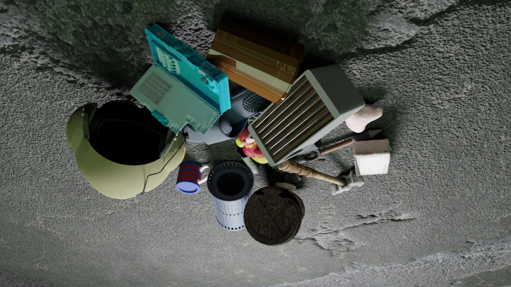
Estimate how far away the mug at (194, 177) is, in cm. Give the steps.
Edges: (195, 161), (189, 194)
Actual span ≈ 10.4 cm
Apparent span = sqrt((195 - 189)^2 + (194 - 161)^2) = 34 px
Focal length ≈ 370 px
Distance = focal length * actual span / apparent span = 370 * 10.4 / 34 = 113.2 cm
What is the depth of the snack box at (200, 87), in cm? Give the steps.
Edges: (169, 73), (225, 74)
Actual span ≈ 13.4 cm
Apparent span = sqrt((225 - 169)^2 + (74 - 73)^2) = 56 px
Distance = focal length * actual span / apparent span = 370 * 13.4 / 56 = 88.5 cm
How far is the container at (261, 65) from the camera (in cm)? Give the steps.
Edges: (211, 45), (297, 75)
Actual span ≈ 18.4 cm
Apparent span = sqrt((297 - 211)^2 + (75 - 45)^2) = 91 px
Distance = focal length * actual span / apparent span = 370 * 18.4 / 91 = 74.8 cm
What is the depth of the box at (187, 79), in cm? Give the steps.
Edges: (144, 28), (230, 95)
Actual span ≈ 22.1 cm
Apparent span = sqrt((230 - 144)^2 + (95 - 28)^2) = 109 px
Distance = focal length * actual span / apparent span = 370 * 22.1 / 109 = 75.0 cm
